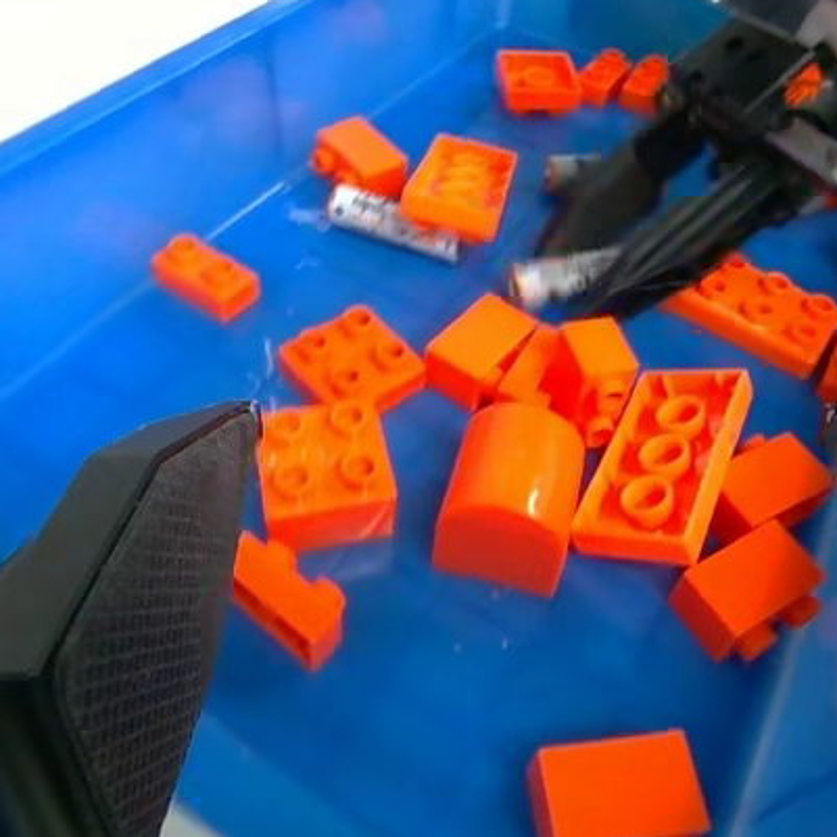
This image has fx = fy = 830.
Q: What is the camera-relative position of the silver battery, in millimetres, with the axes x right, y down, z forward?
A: [-34, -53, 268]
